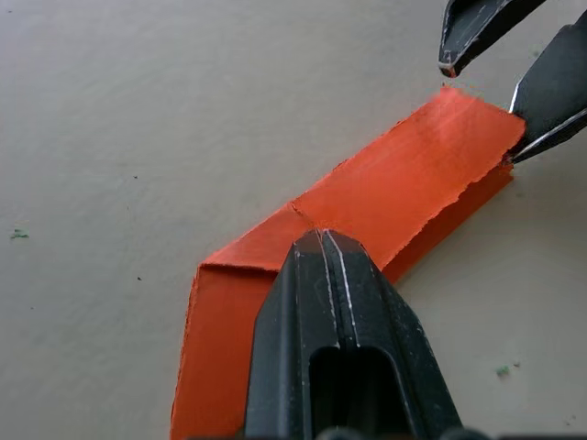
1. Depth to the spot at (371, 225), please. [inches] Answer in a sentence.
The distance from the camera to the spot at (371, 225) is 4.3in.
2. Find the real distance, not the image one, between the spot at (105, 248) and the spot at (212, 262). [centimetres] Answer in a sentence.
In the real scene, the spot at (105, 248) and the spot at (212, 262) are separated by 3.3cm, point to point.
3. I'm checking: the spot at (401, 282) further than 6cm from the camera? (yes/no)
Yes
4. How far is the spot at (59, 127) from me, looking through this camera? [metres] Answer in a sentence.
The distance between the lens and the spot at (59, 127) is 0.120m.
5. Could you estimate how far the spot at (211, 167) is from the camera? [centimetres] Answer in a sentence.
The distance from the camera to the spot at (211, 167) is 12.0cm.
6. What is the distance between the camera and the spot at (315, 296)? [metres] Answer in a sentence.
Along the camera's viewing axis, the spot at (315, 296) is 0.065m out.
